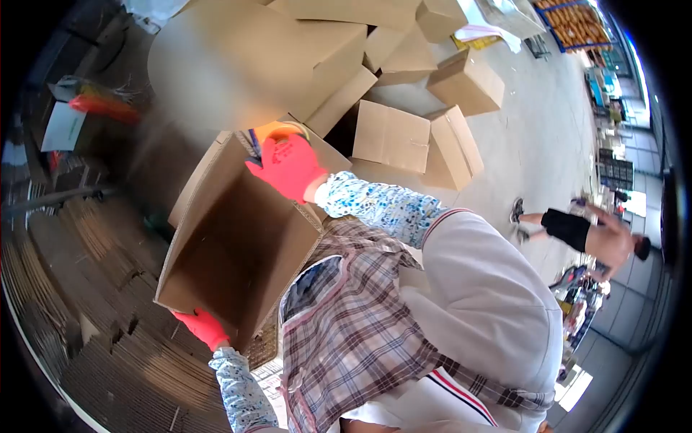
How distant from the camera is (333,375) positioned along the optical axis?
199 millimetres

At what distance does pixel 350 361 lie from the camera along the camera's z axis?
0.20m

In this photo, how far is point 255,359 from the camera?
3.257 ft

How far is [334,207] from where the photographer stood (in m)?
0.34

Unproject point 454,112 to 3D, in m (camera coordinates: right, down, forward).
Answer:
(0.644, -0.600, 1.006)

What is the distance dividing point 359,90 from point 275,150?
2.510ft

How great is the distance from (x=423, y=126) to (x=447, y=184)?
0.68 meters

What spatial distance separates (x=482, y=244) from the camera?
213 millimetres

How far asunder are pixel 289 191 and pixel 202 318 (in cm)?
35.8

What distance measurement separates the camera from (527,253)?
68.61 inches

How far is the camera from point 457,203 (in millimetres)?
1606

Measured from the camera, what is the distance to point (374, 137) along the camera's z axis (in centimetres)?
91.0

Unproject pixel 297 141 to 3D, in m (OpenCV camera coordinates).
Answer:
(-0.066, -0.131, 0.346)

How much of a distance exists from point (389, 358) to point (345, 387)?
55 mm

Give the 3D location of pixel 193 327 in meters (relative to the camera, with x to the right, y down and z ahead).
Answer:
(-0.318, 0.232, 0.373)

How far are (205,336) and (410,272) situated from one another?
0.45 m

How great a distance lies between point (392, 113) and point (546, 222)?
1.83 m

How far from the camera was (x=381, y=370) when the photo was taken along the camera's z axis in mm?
172
